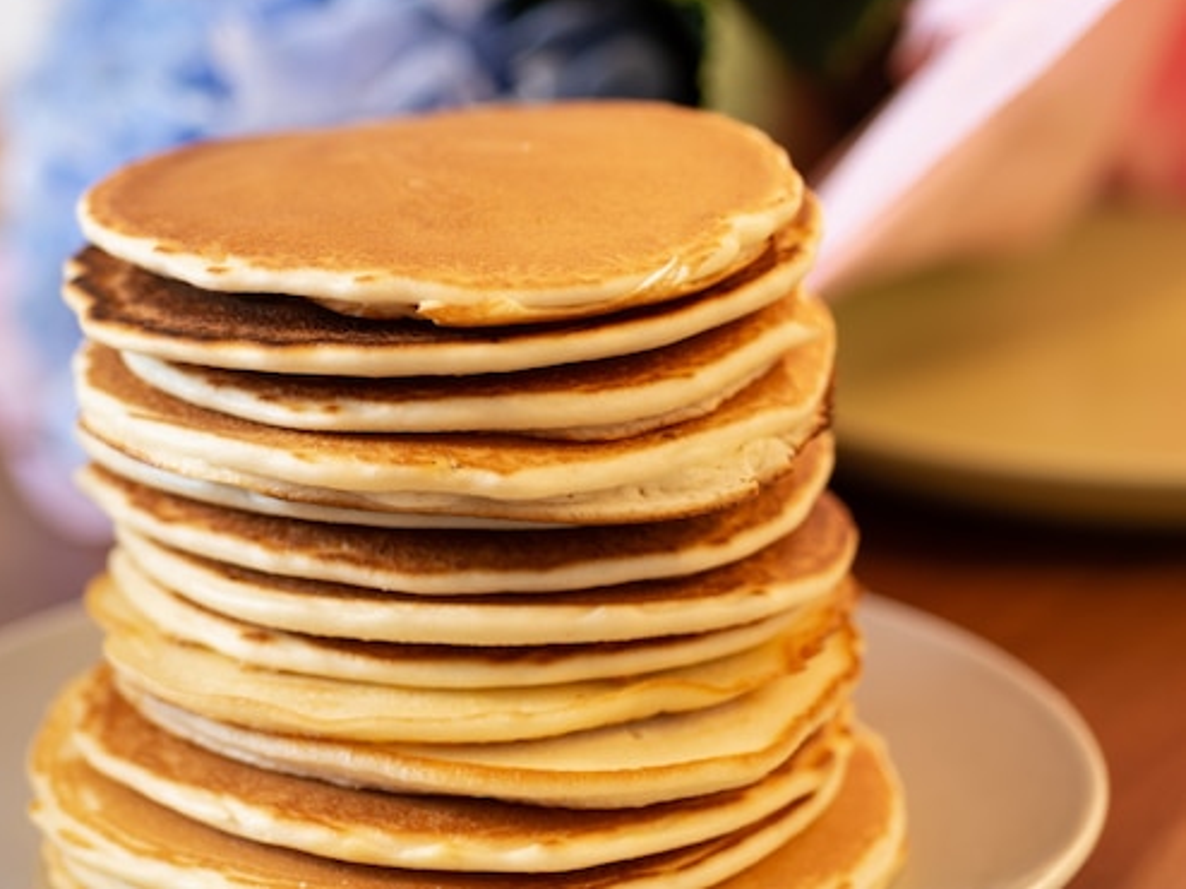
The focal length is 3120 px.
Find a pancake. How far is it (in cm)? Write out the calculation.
Pixel: (416, 815)
Edge pixels: (85, 758), (834, 779)
Size in the image = sqrt((834 - 85)^2 + (779 - 758)^2) = 749 px
True size ≈ 11.8 cm
Depth = focal length * true size / size in the image = 3120 * 11.8 / 749 = 49.2 cm
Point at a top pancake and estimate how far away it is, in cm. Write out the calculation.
Pixel: (462, 210)
Edge pixels: (80, 217), (800, 203)
Size in the image = sqrt((800 - 80)^2 + (217 - 203)^2) = 720 px
True size ≈ 11.6 cm
Depth = focal length * true size / size in the image = 3120 * 11.6 / 720 = 50.3 cm
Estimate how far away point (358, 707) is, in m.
0.487
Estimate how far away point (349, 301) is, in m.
0.472
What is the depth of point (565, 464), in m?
0.471
